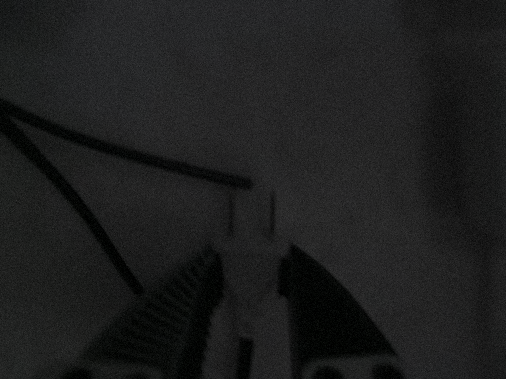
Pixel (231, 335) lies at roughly 0.14 meters from the camera.
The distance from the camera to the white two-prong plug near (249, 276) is 0.12 meters.
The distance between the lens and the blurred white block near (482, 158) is 0.10 meters.
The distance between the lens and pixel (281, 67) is 0.10 meters.
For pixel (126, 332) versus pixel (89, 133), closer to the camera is pixel (126, 332).
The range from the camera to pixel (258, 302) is 0.12 meters.
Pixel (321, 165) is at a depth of 0.11 meters.
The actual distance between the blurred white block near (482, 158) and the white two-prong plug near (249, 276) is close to 0.08 meters.
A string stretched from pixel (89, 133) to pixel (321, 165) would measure 0.07 meters.
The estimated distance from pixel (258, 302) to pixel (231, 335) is 0.03 meters.
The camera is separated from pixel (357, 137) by 0.11 meters.
